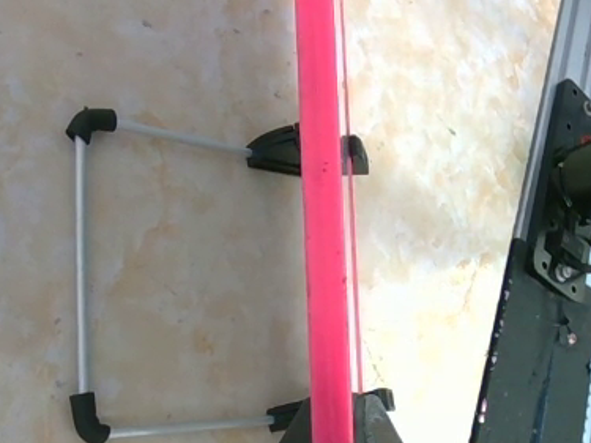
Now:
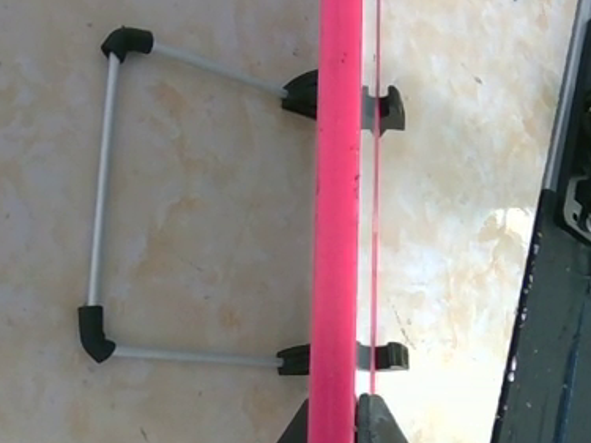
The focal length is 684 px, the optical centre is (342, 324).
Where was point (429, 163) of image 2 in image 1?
[403, 205]
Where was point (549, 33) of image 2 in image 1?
[520, 93]
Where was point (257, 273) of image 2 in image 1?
[231, 300]
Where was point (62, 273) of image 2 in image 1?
[37, 288]
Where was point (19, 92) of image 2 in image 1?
[6, 111]
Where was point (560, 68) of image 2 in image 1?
[530, 126]
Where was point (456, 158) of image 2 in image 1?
[429, 203]
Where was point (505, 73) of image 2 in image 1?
[477, 127]
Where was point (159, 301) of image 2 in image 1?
[132, 322]
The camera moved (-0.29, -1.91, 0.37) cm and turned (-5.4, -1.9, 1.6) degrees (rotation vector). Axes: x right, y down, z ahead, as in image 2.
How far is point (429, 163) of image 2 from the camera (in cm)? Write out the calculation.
Match in image 1: (403, 205)
Lens distortion: small
Without the rotation = (403, 205) rotated by (5.4, 1.9, -1.6) degrees = (423, 135)
Parallax in y = 135 - 163 = -28 px
Pixels from centre = 135 - 324 = -189 px
Depth = (focal length × move down - pixels from centre × move ahead) / parallax = (684 × (-1.91) - (-189) × 0.37) / (-28) = (-1306.44 - (-69.93)) / (-28) = -1236.51 / (-28) = 44.2 cm
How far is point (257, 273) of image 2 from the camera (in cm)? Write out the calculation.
Match in image 1: (231, 300)
Lens distortion: small
Without the rotation = (231, 300) rotated by (5.4, 1.9, -1.6) degrees = (252, 238)
Parallax in y = 238 - 273 = -35 px
Pixels from centre = 238 - 324 = -86 px
Depth = (focal length × move down - pixels from centre × move ahead) / parallax = (684 × (-1.91) - (-86) × 0.37) / (-35) = (-1306.44 - (-31.82)) / (-35) = -1274.62 / (-35) = 36.4 cm
